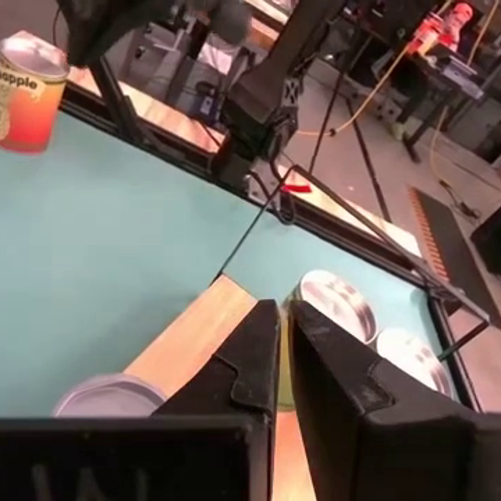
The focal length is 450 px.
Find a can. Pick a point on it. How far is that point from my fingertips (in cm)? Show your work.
Where the fingertips would meet: pixel (294, 325), depth ≈ 10.9 cm
Can: pixel (31, 74), depth ≈ 43.6 cm
Forward = object depth - fingertip depth = 43.6 - 10.9 = 32.7 cm
Right of the fingertips ≈ -22.4 cm
Down from the fingertips ≈ -18.8 cm
Total distance = √(forward² + right² + down²) = √(32.7² + (-22.4)² + (-18.8)²) = 43.9 cm
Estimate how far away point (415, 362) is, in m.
0.333
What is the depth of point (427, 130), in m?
4.839
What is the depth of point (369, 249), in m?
0.715
